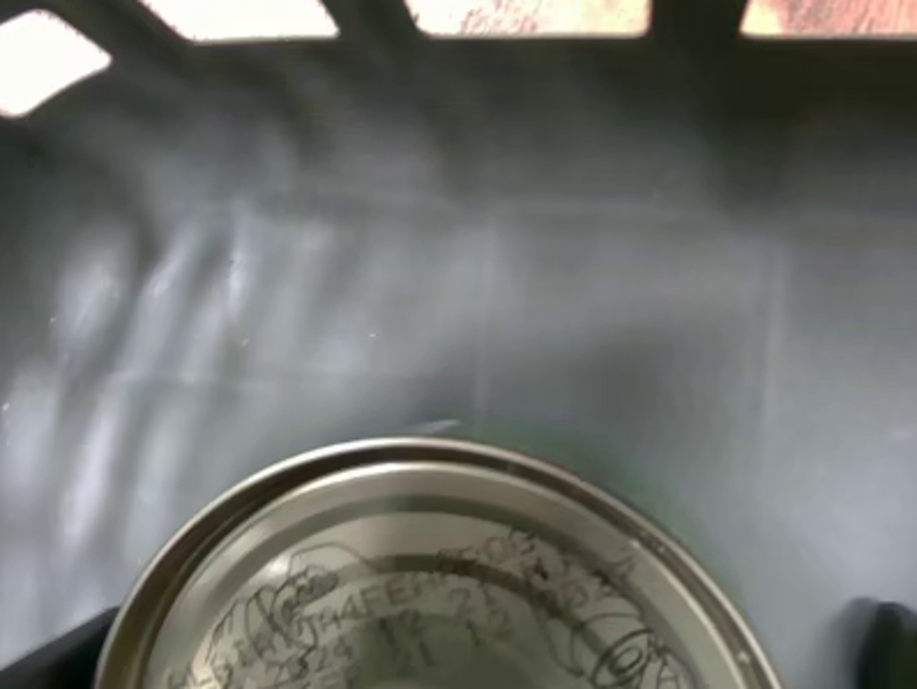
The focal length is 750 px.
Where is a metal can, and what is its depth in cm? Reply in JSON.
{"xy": [418, 625], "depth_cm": 7.7}
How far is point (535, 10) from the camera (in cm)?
8.1
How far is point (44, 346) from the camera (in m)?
0.114
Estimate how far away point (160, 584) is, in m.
0.081
